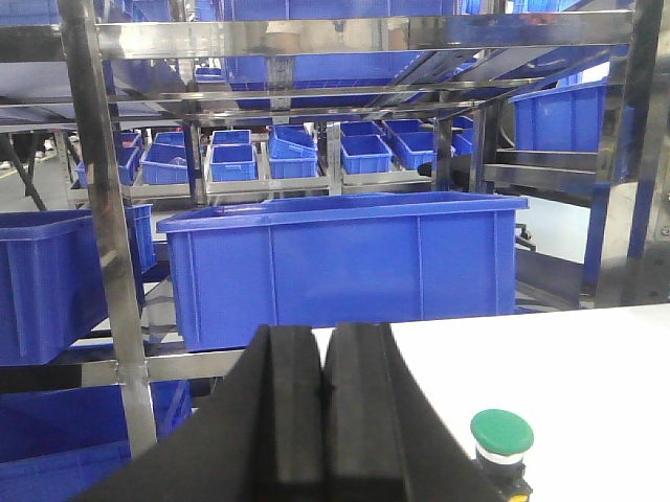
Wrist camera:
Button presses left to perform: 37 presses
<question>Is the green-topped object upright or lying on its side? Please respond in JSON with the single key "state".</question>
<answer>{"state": "upright"}</answer>
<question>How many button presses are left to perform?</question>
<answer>There are 37 presses left to perform.</answer>
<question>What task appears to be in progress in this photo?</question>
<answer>The gripper appears to be approaching a green-topped object on a white surface.</answer>
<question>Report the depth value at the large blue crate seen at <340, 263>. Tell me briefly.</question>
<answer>It's about 65.3 cm away.</answer>
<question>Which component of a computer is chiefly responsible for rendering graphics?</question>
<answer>The graphics processing unit (GPU).</answer>
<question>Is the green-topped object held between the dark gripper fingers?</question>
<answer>No, it is not.</answer>
